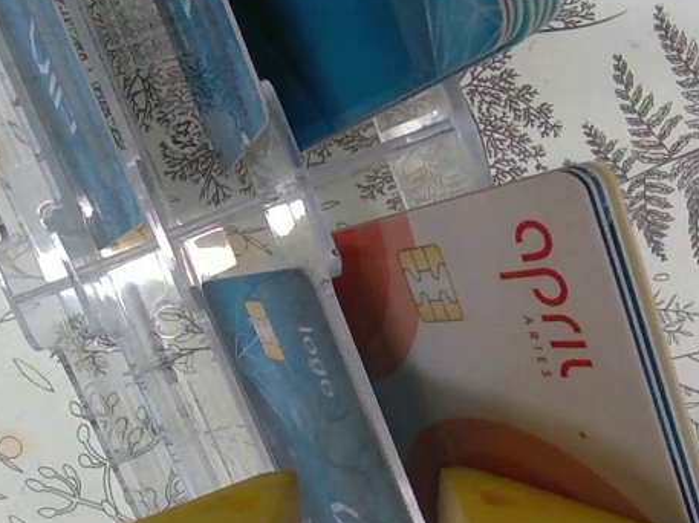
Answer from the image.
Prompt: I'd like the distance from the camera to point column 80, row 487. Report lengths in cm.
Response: Roughly 17.6 centimeters from the viewpoint.

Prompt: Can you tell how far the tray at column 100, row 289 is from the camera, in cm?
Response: Looks like 17.0 centimeters.

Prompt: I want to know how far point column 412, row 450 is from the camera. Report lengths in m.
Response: Estimated at 0.099 meters.

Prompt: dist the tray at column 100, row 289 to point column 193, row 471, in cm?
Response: Best guess: 6.0 centimeters.

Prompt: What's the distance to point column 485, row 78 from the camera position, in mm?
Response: Roughly 169 millimeters.

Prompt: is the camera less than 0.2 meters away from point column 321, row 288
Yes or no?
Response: Yes.

